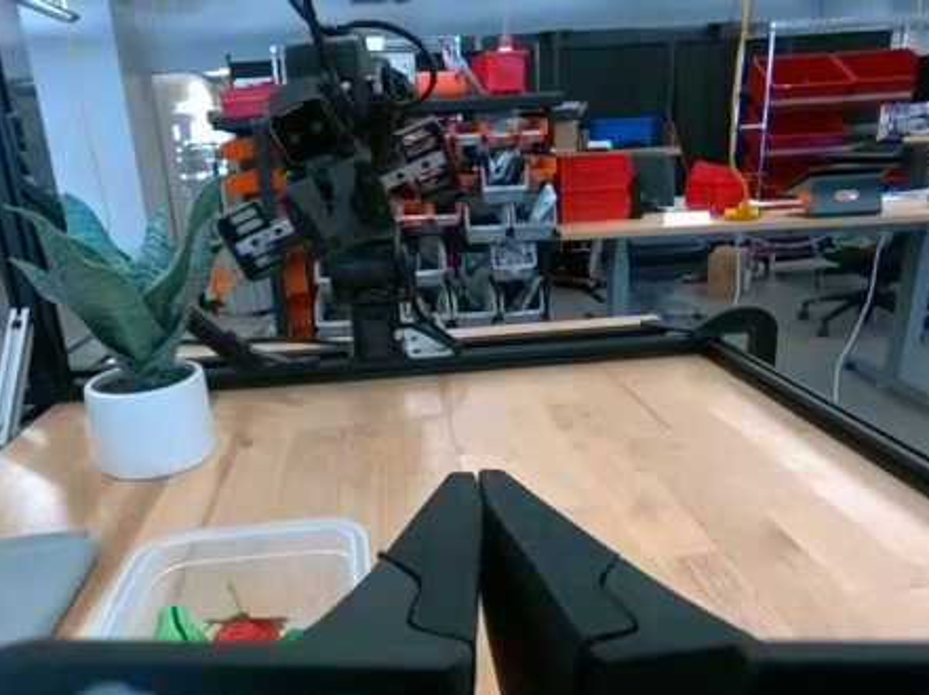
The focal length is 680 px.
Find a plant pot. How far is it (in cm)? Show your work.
Location: (148, 428)
Endpoints: (90, 429), (209, 415)
Span in pixels = √((209 - 90)² + (429 - 415)²) = 120 px
Real span ≈ 9.3 cm
Distance from the camera = focal length × real span / span in pixels = 680 × 9.3 / 120 = 52.7 cm
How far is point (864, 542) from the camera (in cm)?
40.8
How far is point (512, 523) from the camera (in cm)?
8.4
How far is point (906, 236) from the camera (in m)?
2.569
